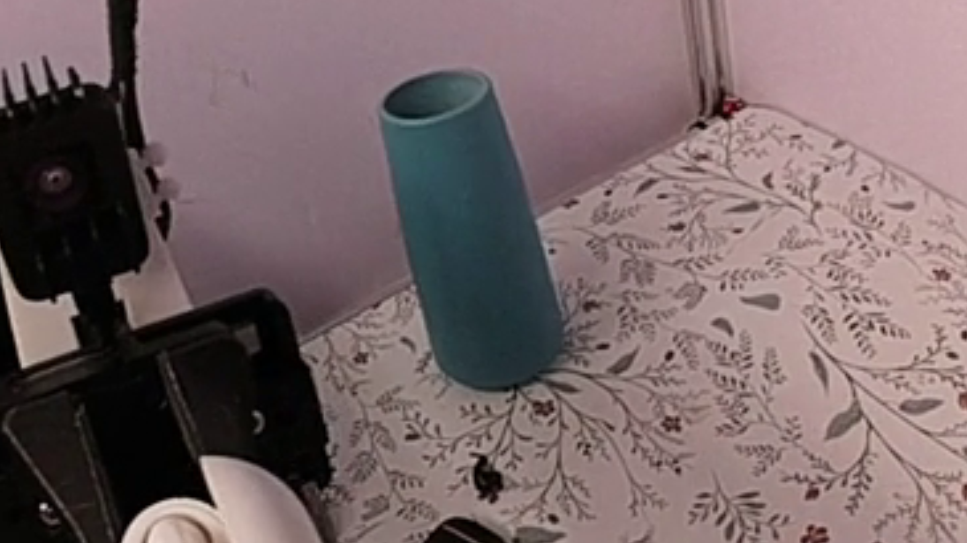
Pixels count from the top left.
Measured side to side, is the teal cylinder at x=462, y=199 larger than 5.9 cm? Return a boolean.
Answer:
True
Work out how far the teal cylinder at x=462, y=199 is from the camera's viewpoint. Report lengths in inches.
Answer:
21.5 in
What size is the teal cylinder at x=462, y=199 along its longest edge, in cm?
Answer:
22.2 cm
